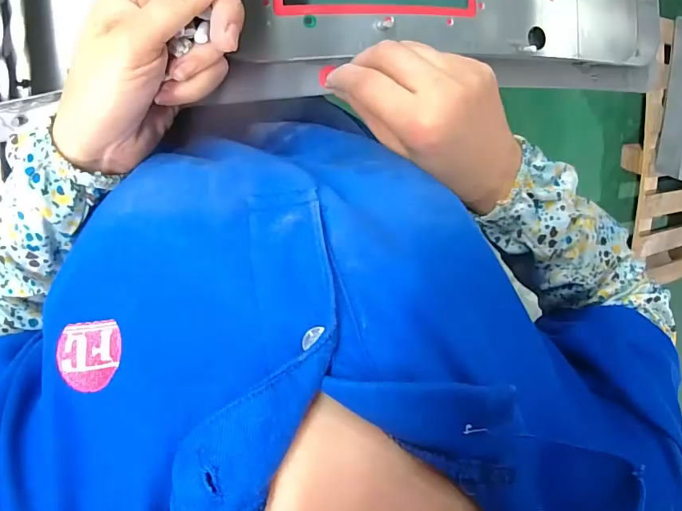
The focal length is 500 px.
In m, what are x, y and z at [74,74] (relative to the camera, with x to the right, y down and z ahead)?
(-0.114, -0.078, 0.180)

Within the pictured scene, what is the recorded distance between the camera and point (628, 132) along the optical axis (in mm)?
1613

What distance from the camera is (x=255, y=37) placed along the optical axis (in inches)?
14.65

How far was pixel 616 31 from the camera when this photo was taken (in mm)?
468

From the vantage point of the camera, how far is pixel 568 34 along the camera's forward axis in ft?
1.512

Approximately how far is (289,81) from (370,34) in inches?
6.00

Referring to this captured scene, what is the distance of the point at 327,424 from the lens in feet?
0.563

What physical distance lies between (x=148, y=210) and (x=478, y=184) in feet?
0.561

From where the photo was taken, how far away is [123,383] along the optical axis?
16.8 cm

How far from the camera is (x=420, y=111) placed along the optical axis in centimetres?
22.8

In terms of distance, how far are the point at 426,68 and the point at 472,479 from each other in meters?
0.186

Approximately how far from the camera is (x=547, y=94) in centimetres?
152.8

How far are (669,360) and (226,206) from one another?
27.6cm

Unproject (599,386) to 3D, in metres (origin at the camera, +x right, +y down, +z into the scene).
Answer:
(0.137, 0.069, 0.228)

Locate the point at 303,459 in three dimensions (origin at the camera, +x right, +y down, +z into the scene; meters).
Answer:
(-0.013, 0.072, 0.162)

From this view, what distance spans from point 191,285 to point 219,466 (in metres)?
0.077

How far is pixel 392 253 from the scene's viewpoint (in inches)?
8.19
